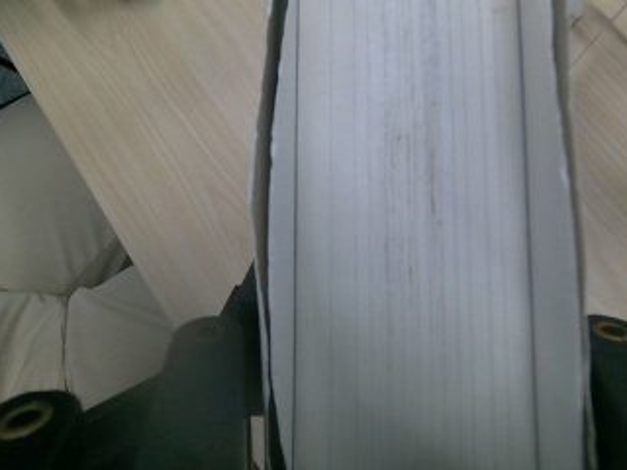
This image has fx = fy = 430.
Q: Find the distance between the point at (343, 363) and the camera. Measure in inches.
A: Around 2.6 inches
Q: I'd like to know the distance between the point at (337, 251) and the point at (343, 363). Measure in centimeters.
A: Around 1.7 centimeters
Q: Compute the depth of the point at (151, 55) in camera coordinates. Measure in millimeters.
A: Around 331 millimeters
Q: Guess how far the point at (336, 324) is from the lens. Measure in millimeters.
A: Around 66 millimeters
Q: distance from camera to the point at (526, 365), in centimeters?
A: Around 6.1 centimeters
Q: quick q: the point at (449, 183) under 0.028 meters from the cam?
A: Nope
